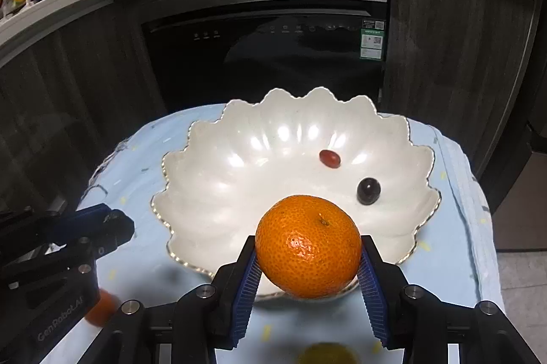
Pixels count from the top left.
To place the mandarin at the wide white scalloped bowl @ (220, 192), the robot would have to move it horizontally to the left in the image.
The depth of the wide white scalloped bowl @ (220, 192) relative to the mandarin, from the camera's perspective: farther.
